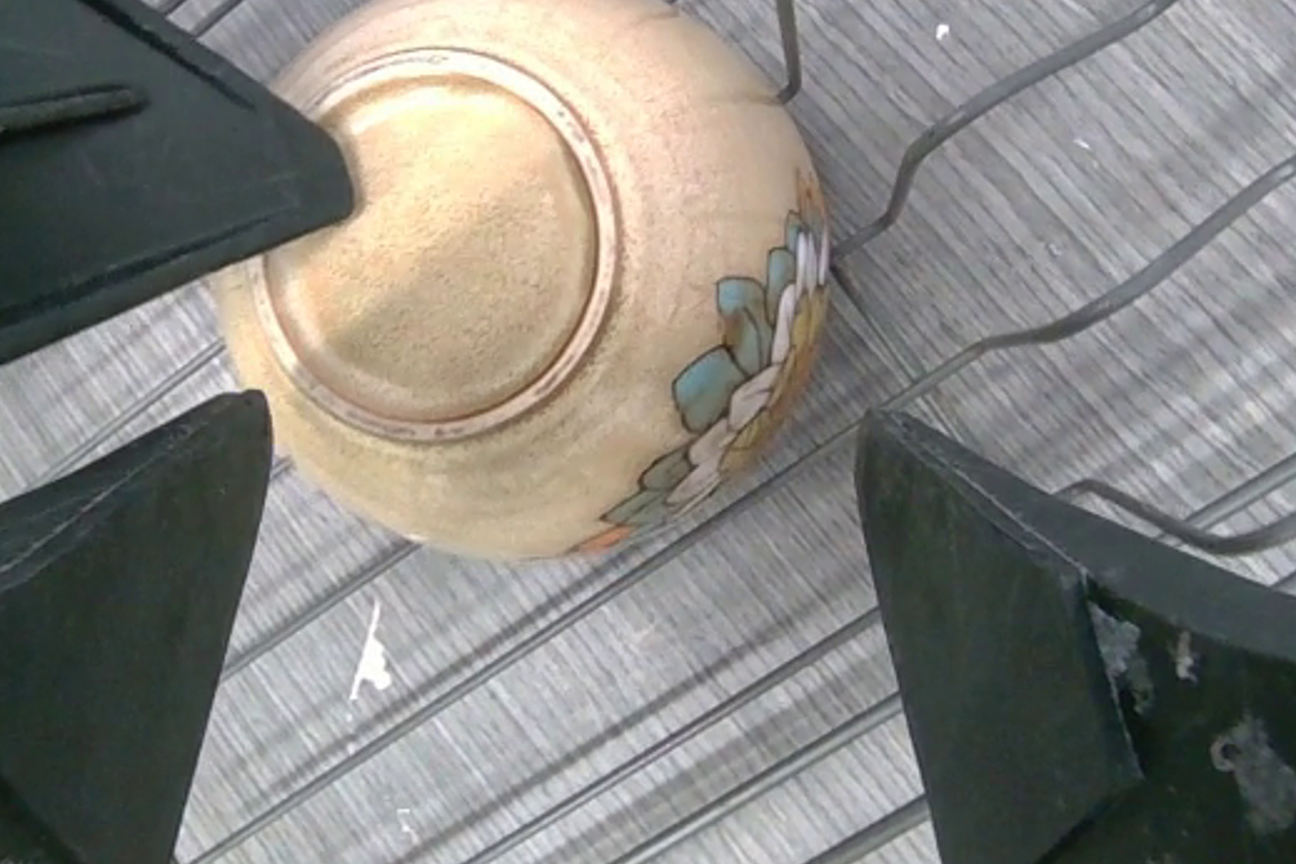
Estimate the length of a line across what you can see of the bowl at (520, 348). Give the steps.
True size ≈ 7.7 cm
Opposite edges: (356, 212), (812, 353)
Size in pixels = √((812 - 356)² + (353 - 212)²) = 477 px
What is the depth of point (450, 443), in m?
0.160
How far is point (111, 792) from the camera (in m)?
0.102
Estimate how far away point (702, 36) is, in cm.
17.9
